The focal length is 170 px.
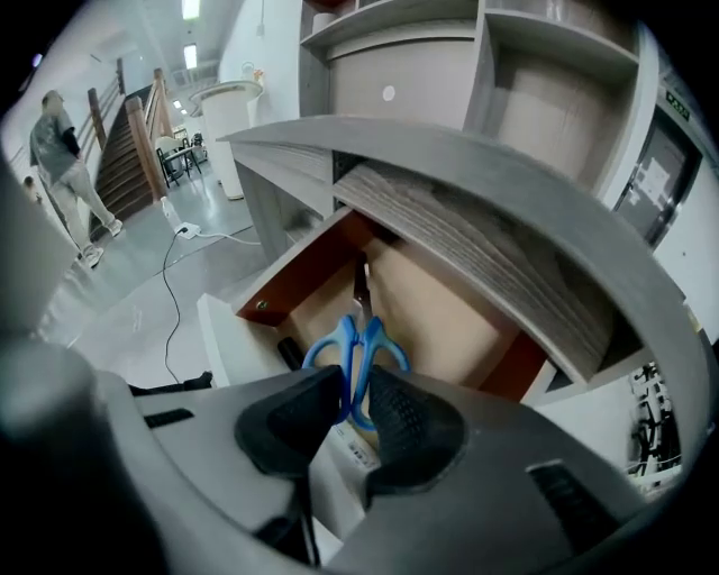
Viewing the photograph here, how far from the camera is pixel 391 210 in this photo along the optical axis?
104 millimetres

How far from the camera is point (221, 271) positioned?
29.96 inches

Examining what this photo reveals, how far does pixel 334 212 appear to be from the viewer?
14.3 centimetres

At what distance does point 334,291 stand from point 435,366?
122 mm

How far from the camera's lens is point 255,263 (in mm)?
871

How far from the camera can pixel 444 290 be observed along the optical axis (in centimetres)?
15.2

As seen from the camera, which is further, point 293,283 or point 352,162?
point 293,283

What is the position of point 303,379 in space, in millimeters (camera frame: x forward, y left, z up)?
(79, 28, -50)

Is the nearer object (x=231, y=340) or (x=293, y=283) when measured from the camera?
(x=231, y=340)

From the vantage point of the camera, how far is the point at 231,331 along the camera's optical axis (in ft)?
0.362

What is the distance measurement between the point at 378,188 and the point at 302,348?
0.161 meters

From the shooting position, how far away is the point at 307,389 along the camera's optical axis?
7.2cm

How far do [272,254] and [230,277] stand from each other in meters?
0.304

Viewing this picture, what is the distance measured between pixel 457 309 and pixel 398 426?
11.4 cm

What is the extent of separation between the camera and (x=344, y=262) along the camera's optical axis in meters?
0.182

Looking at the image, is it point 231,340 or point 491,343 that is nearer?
point 231,340

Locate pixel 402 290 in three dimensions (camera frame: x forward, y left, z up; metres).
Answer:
(0.162, -0.043, -0.006)

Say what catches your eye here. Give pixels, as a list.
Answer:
- person (63, 147)
